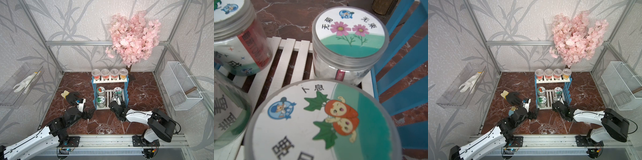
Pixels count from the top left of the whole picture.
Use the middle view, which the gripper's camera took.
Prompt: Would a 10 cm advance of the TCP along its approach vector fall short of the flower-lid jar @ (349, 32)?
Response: no

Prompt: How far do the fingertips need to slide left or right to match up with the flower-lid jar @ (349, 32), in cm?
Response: right 3.0 cm

